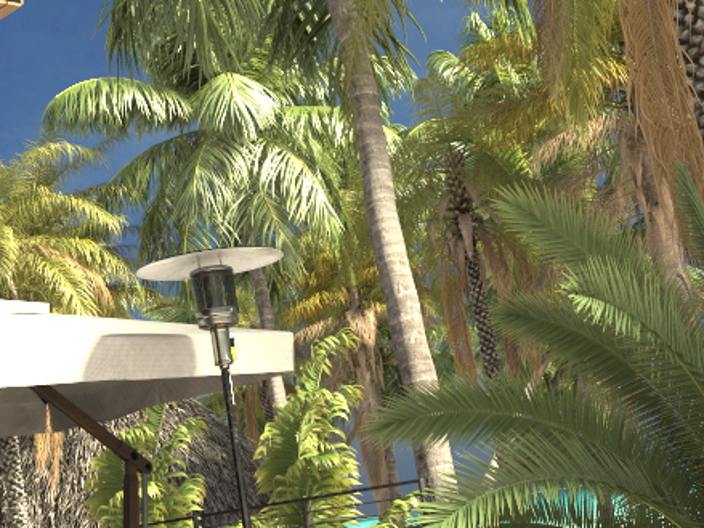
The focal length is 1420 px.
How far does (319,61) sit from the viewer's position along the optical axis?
61.7ft

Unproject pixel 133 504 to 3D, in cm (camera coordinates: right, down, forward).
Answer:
(-124, 137, 806)

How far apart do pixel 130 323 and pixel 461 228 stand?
17.0 meters

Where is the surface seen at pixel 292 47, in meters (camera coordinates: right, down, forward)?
(-0.75, -2.74, 18.12)

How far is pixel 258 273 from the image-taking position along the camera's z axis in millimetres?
32618

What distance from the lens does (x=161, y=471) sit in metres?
17.4

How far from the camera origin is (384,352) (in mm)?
47584

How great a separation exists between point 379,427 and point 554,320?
5.21 feet

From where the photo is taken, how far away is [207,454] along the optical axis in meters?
25.7

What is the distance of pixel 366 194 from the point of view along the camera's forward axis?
15543 millimetres

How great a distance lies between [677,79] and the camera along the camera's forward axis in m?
9.94

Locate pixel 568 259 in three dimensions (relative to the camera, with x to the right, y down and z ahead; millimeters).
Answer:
(1239, -26, 8140)

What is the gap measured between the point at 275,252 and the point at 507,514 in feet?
9.28

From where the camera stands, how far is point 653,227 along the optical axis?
21.8m

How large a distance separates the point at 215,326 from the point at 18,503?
703 inches

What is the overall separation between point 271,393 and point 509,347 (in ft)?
27.6

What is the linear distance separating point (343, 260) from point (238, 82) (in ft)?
23.2

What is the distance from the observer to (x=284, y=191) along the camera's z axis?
31.0 m
